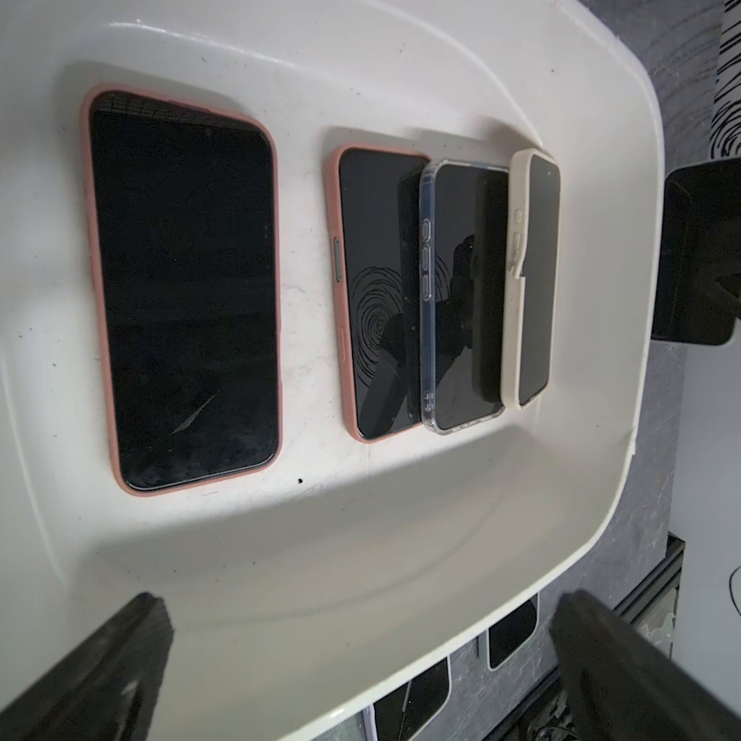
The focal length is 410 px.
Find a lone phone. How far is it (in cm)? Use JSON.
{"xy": [184, 289], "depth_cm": 17.5}
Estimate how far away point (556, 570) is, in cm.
24.8
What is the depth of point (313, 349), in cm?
22.3
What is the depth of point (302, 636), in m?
0.191
